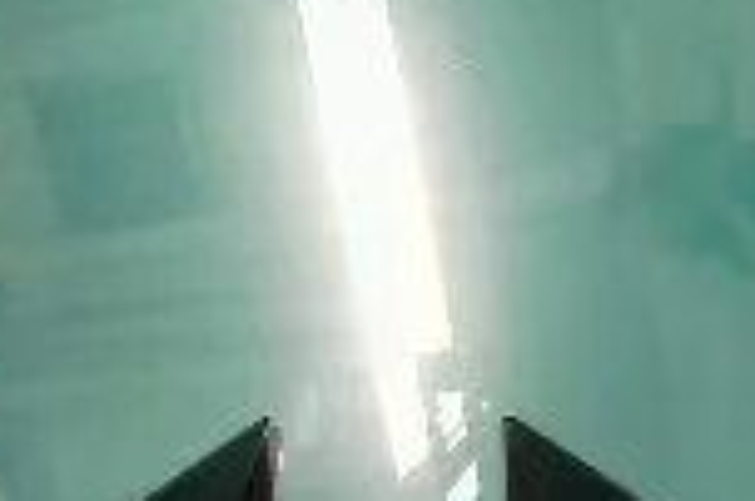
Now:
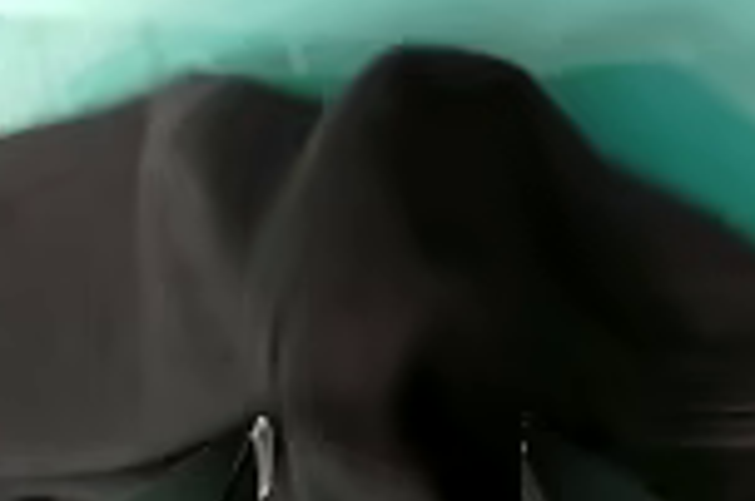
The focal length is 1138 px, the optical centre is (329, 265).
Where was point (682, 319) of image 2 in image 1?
out of view
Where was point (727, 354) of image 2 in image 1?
out of view
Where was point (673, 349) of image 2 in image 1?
out of view
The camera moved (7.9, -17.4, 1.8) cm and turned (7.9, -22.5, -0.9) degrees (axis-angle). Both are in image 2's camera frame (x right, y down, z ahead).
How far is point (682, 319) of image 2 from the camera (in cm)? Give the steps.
In image 1: out of view, so can't triangulate
Depth by eye ~ 18.9 cm
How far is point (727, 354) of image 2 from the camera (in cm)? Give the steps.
In image 1: out of view, so can't triangulate
Depth by eye ~ 18.7 cm
